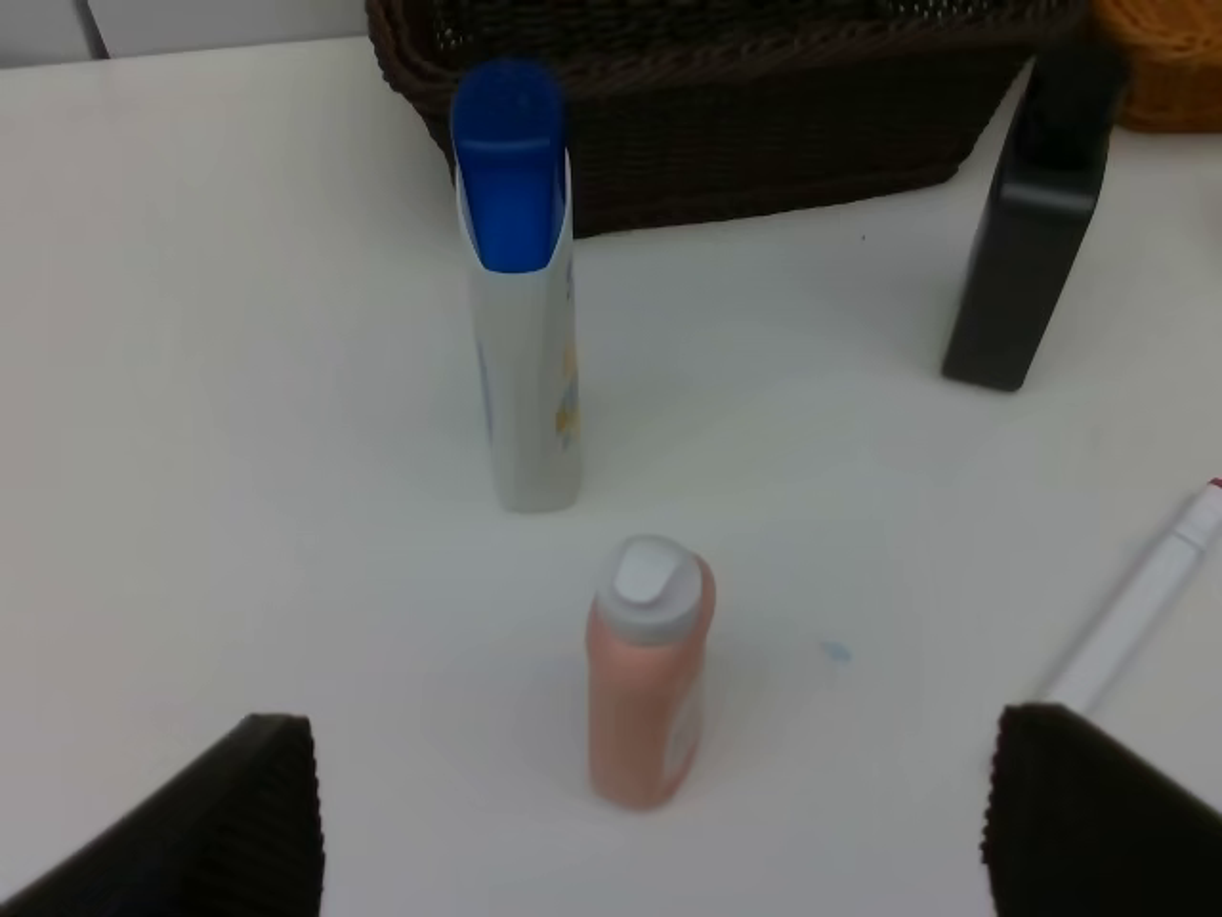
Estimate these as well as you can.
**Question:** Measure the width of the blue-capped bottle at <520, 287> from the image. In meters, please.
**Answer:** 0.032 meters

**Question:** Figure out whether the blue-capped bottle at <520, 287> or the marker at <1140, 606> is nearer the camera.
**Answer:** The blue-capped bottle

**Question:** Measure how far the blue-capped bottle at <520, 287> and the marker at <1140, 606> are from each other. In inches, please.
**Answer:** 10.1 inches

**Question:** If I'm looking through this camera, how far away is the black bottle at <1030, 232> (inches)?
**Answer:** 16.4 inches

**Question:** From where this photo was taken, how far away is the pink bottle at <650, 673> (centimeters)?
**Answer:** 31.0 centimeters

